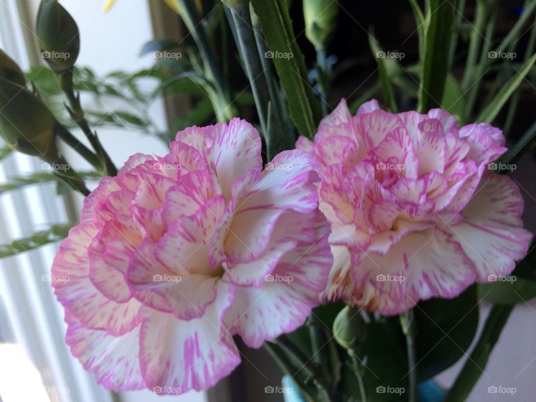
Measured in 3D, the distance from the surface at x=457, y=210 to the surface at x=50, y=28 is 11.3 centimeters.
The distance from the camera to the pink and white carnation at x=191, y=259 is 14.7 centimeters.
The green stem at x=252, y=65 sits 17.7 centimeters from the camera.
The camera is separated from the surface at x=223, y=143 by 15.7 centimeters.
The range from the camera to the green flower bud at x=350, y=329 is 17.2 centimeters.
In camera coordinates, the green leaf at x=445, y=331 has a depth of 20.3 centimeters.
